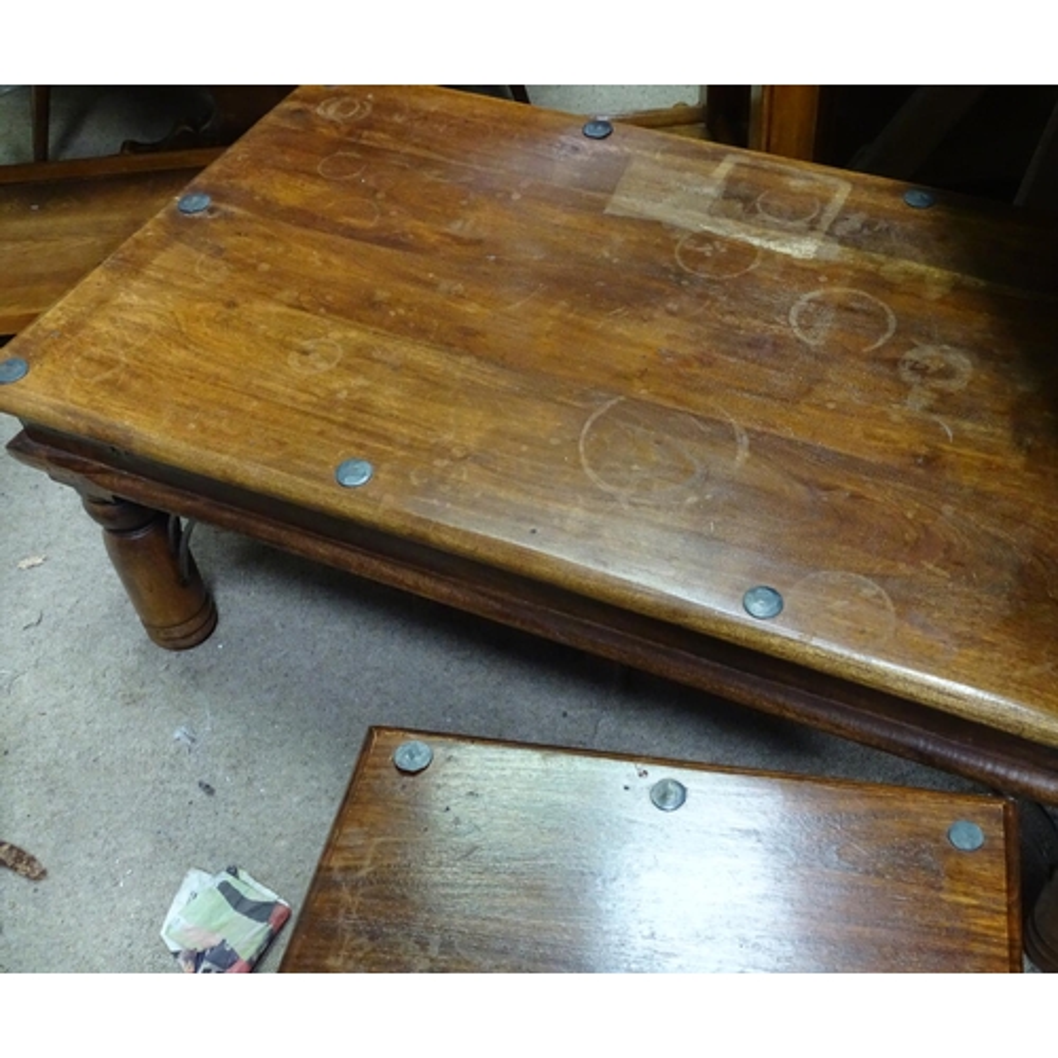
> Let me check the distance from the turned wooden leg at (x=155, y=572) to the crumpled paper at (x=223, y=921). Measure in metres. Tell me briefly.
Estimated: 0.34 m.
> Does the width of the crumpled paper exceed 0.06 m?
Yes
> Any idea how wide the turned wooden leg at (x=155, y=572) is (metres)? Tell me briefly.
I'd estimate 0.07 m.
